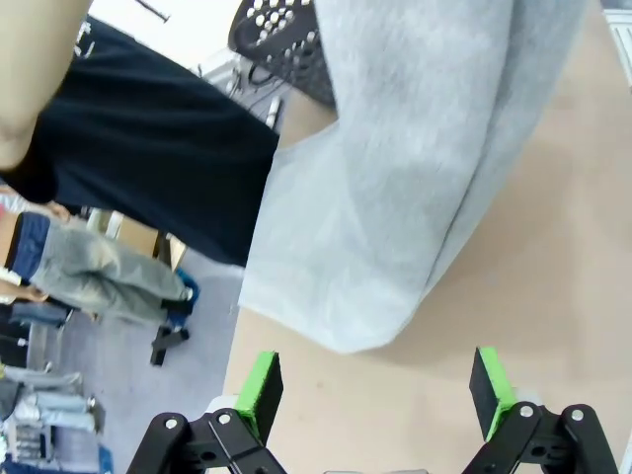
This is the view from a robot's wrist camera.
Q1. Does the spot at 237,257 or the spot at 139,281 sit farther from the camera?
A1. the spot at 139,281

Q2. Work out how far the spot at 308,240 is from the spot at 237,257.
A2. about 0.201 metres

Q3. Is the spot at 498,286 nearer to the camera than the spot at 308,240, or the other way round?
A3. the spot at 498,286

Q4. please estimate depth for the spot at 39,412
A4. about 2.047 metres

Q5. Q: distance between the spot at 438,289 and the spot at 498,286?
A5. about 0.071 metres

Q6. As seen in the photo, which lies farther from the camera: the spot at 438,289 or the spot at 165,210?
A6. the spot at 165,210

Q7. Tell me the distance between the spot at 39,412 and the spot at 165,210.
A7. about 2.918 metres

